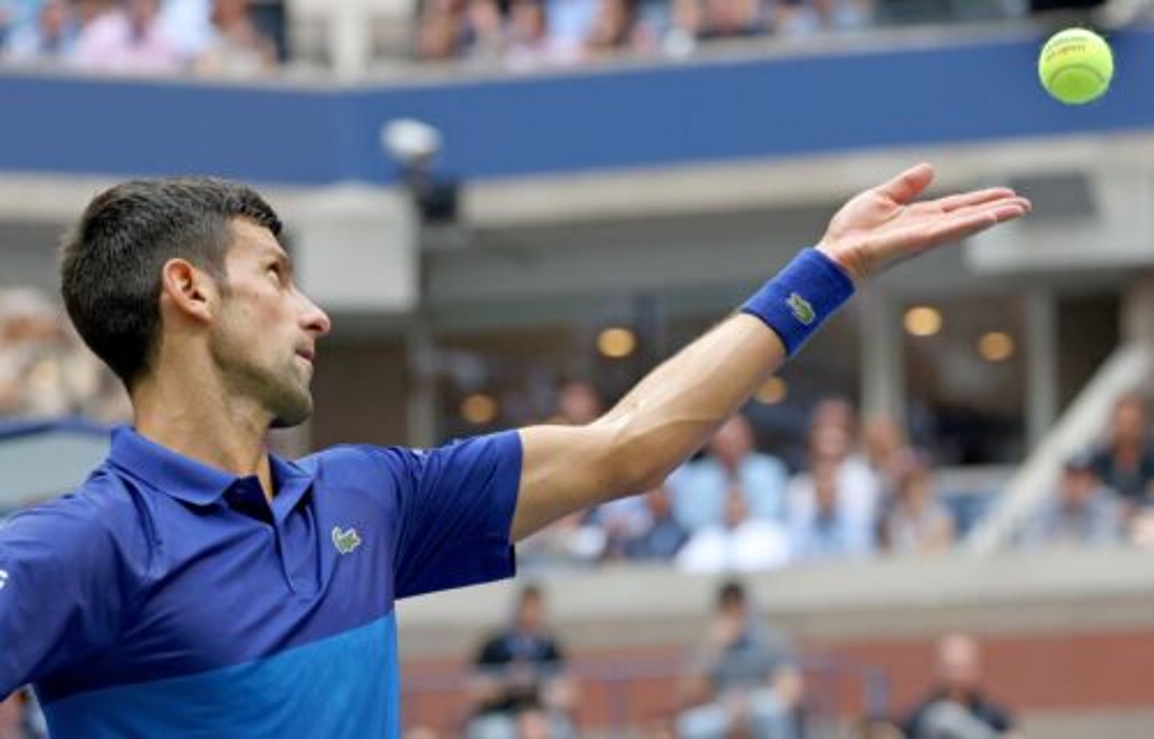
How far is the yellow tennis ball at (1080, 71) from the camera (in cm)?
488.7
